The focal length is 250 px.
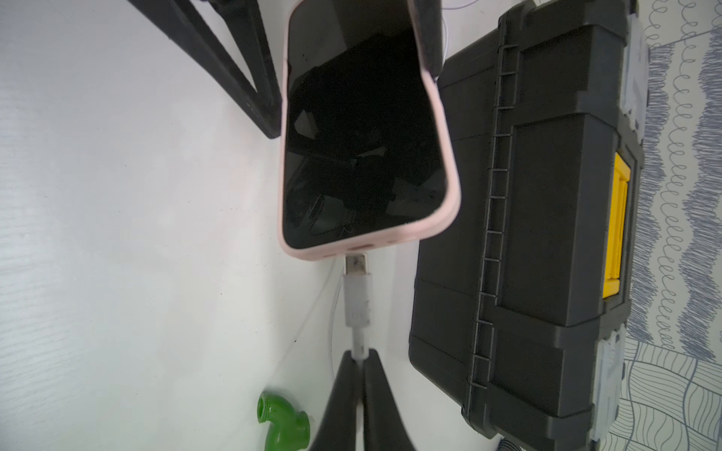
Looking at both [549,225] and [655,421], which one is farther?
[655,421]

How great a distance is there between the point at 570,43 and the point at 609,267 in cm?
19.0

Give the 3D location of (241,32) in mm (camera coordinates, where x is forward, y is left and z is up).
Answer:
(136, 62, 95)

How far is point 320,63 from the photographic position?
13.3 centimetres

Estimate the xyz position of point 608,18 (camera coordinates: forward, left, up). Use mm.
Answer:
(212, -212, 159)

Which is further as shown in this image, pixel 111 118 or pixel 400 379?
pixel 400 379

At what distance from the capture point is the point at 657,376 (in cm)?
40.4

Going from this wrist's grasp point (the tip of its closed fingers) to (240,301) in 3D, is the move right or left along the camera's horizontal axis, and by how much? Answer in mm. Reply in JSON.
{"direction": "left", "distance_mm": 102}

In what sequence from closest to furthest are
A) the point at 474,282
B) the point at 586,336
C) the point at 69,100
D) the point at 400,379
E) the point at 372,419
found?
the point at 372,419 → the point at 69,100 → the point at 586,336 → the point at 474,282 → the point at 400,379

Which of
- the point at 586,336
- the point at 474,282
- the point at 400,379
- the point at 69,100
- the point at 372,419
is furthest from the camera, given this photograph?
the point at 400,379

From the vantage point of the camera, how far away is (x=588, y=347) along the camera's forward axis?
21.1 cm

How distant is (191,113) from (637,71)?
409 millimetres

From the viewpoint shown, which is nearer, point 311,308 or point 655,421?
point 311,308

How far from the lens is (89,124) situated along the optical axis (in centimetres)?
15.9

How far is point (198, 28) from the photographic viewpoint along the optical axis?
10.1 cm

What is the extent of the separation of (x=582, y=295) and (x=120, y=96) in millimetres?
374

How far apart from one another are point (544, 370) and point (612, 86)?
9.22 inches

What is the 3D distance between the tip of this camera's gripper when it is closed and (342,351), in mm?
213

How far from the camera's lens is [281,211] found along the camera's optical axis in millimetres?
122

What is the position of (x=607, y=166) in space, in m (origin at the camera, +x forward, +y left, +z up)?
(0.213, -0.212, 0.044)

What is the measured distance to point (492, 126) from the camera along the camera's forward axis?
0.262 metres

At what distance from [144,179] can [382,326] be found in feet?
0.909

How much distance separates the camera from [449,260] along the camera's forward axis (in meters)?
0.304

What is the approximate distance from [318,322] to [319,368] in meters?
0.048

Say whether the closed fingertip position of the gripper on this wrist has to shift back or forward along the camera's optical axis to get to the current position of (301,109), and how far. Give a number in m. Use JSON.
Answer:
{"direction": "forward", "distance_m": 0.038}

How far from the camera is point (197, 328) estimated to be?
0.201m

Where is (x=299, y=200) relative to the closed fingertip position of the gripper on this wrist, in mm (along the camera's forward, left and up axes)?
(23, 28, 60)
